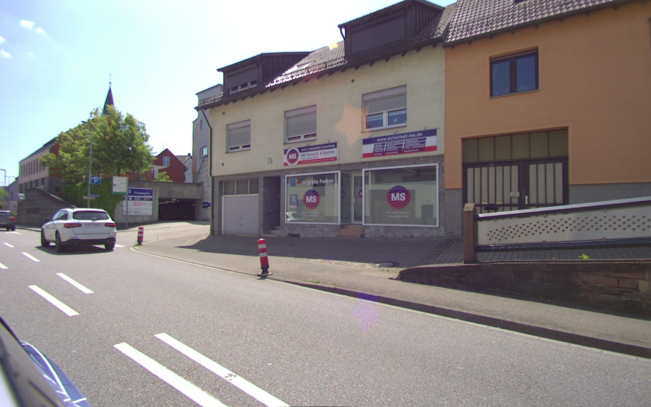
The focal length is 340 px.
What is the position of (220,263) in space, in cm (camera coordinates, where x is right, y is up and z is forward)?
(-326, -191, 1102)

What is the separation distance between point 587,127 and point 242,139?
14.1 meters

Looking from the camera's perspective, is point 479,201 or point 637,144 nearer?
point 637,144

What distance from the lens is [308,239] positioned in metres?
14.9

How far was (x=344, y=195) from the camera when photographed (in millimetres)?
14950

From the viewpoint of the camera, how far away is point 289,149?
15511mm

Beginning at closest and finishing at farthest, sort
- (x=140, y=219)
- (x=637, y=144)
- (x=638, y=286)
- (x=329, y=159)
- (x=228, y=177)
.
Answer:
(x=638, y=286) → (x=637, y=144) → (x=329, y=159) → (x=228, y=177) → (x=140, y=219)

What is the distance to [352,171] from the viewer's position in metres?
13.7

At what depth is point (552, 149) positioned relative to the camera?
10.0 m

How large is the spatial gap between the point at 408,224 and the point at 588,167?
5.43 m

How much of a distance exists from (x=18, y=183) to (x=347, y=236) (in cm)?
7148

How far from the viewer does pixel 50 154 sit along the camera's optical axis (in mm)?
42752

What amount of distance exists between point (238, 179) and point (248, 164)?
109cm

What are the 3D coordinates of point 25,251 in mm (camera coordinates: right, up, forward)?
(-12442, -2009, 14270)

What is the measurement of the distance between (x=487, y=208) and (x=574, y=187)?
7.71 feet

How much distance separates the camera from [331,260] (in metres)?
10.3

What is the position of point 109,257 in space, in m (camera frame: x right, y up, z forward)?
(-7.81, -1.98, 12.53)

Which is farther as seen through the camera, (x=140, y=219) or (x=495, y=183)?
(x=140, y=219)

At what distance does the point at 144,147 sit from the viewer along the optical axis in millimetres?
32966

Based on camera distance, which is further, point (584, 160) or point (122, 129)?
point (122, 129)

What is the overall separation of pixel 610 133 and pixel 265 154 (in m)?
12.8

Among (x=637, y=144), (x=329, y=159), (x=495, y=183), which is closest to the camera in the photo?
(x=637, y=144)

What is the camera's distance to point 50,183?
4275 centimetres
